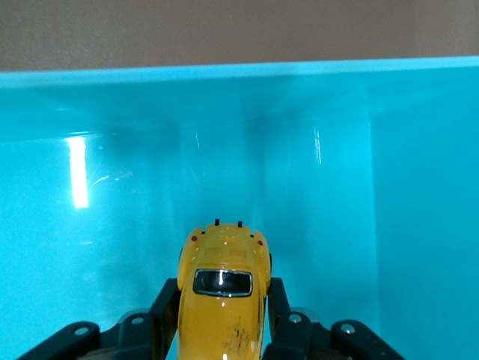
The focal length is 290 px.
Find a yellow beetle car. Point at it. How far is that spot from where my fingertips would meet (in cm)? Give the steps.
Where the fingertips would meet: pixel (223, 293), depth ≈ 16.4 cm
Yellow beetle car: pixel (225, 262), depth ≈ 12.7 cm
Forward = object depth - fingertip depth = 12.7 - 16.4 = -3.7 cm
Right of the fingertips ≈ 0.3 cm
Down from the fingertips ≈ -2.8 cm
Straight-line distance = sqrt(forward^2 + right^2 + down^2) = sqrt((-3.7)^2 + 0.3^2 + (-2.8)^2) = 4.6 cm
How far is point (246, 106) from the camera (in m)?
0.157
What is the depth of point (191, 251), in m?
0.137
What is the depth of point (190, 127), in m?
0.192
